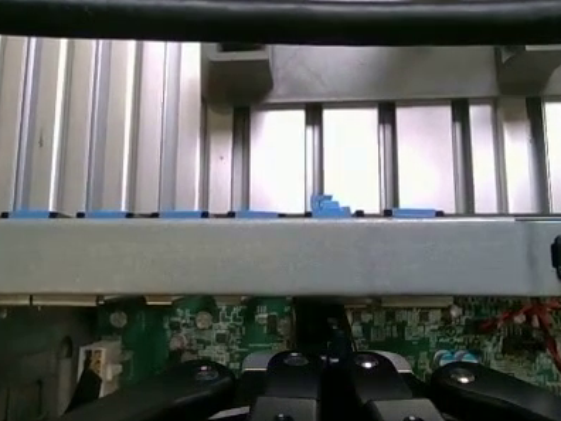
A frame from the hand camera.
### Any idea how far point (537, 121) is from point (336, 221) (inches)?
As the crow flies, point (537, 121) to point (336, 221) is 8.8in.

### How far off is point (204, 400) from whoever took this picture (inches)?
Point (204, 400) sits 4.1in from the camera.

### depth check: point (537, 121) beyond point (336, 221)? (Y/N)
Y

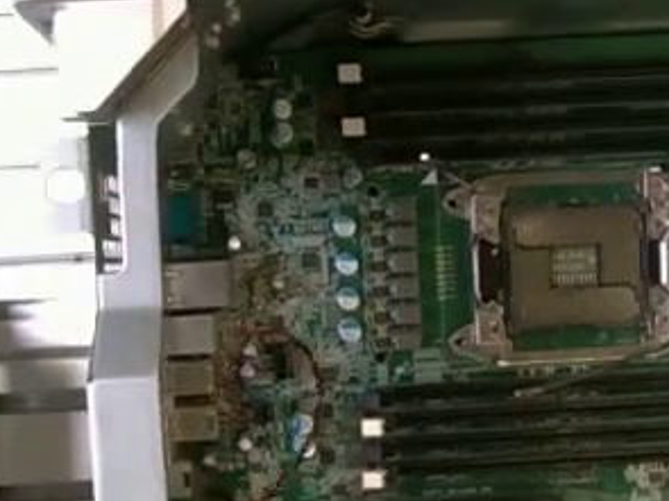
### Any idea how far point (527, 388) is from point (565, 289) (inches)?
As the crow flies, point (527, 388) to point (565, 289) is 1.7in.

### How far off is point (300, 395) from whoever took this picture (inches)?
Point (300, 395) sits 14.0in from the camera.

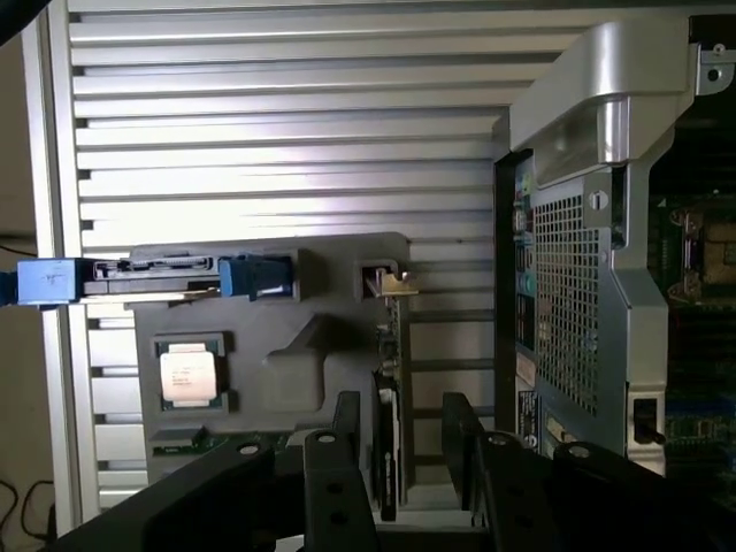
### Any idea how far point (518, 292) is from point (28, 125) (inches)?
As the crow flies, point (518, 292) to point (28, 125) is 16.0in.

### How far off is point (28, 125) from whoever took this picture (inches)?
Point (28, 125) sits 14.1in from the camera.

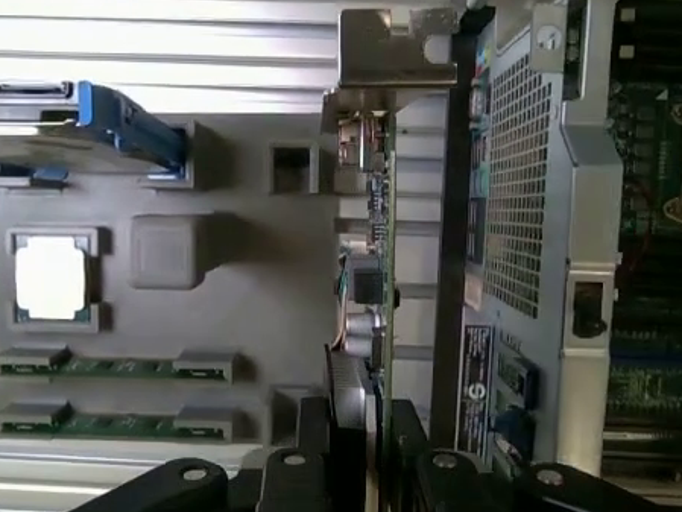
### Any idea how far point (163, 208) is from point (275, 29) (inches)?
As the crow flies, point (163, 208) to point (275, 29) is 5.2in.

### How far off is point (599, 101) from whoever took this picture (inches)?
Point (599, 101) sits 8.7in from the camera.

